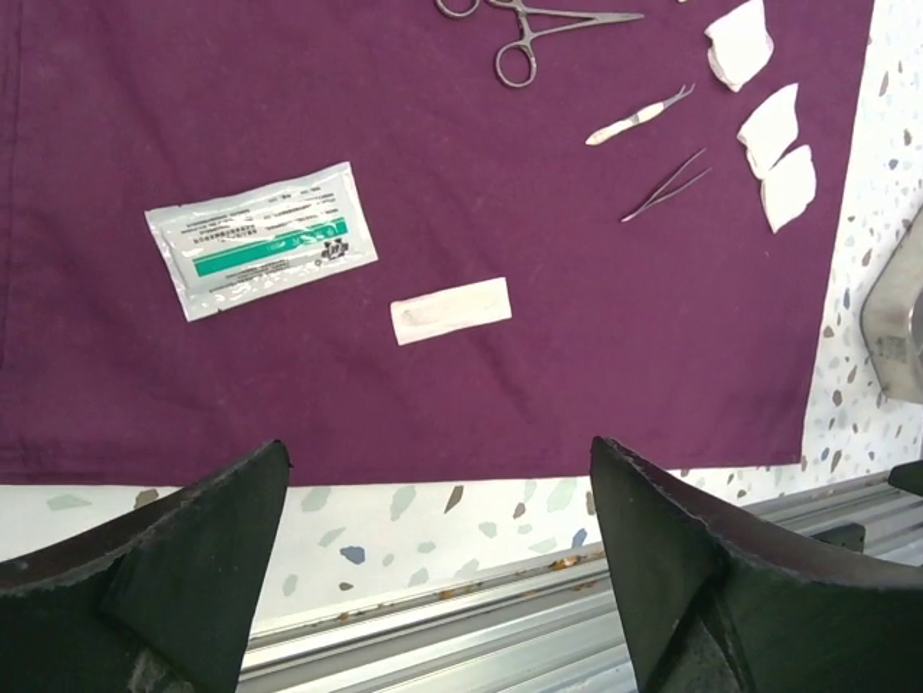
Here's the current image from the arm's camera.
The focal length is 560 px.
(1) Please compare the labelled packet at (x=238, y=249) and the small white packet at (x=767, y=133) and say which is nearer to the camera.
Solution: the labelled packet
